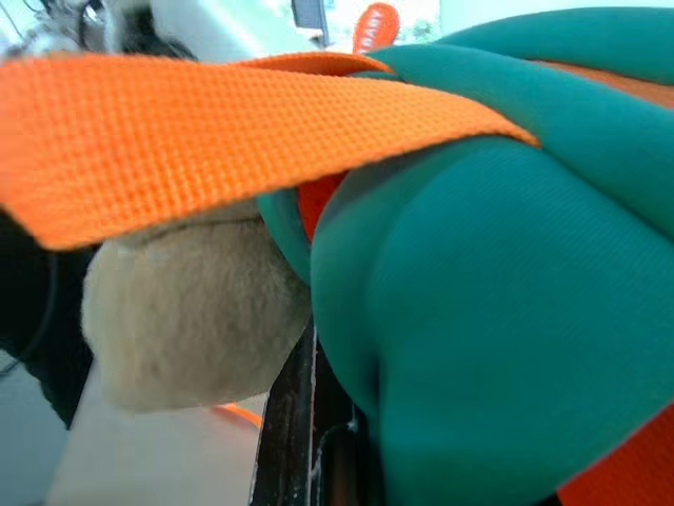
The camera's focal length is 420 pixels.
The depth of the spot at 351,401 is 6.2 centimeters.
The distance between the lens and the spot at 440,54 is 6.7 centimeters.
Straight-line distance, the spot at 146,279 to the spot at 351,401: 4.3 centimeters.
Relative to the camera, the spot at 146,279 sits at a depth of 7.6 centimeters.
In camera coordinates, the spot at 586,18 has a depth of 7.2 centimeters.
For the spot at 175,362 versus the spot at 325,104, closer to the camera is the spot at 325,104.
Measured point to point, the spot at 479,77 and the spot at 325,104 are 2.6 centimeters apart.
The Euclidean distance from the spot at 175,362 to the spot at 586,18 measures 9.5 centimeters.
